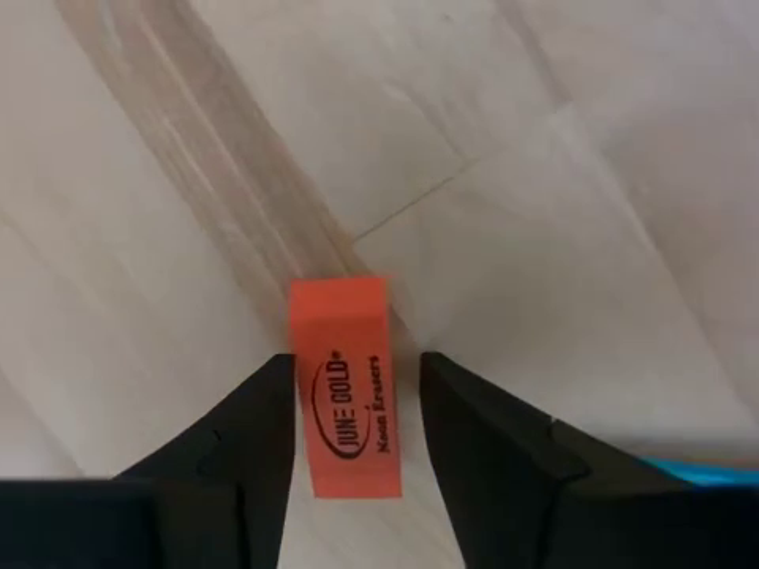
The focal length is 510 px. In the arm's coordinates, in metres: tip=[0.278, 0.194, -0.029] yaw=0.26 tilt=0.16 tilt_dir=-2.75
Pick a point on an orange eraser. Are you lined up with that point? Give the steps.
Orange eraser: at (342, 388)
Spot straight below the gripper: (354, 373)
Gap right in the image ≈ -0.001 m
Gap up in the image ≈ 0.008 m (measured in the arm's xy plane; from this camera angle, the point appears below the landing spot)
Image right, in the arm's axes = (cos(yaw), sin(yaw)) = (cos(0.26), sin(0.26)) = (0.966, 0.257)
Image up, in the arm's axes = (-sin(yaw), cos(yaw)) = (-0.257, 0.966)
Move = gap right · image right + gap up · image up = -0.001 · (0.966, 0.257) + 0.008 · (-0.257, 0.966) = (-0.003, 0.007) m
New position = tip + move = (0.278, 0.194) + (-0.003, 0.007) = (0.275, 0.201) m
Distance to move = √((-0.003)² + 0.007²) = 0.008 m
Lined up (within 0.02 m)? 0.008 < 0.02, so yes
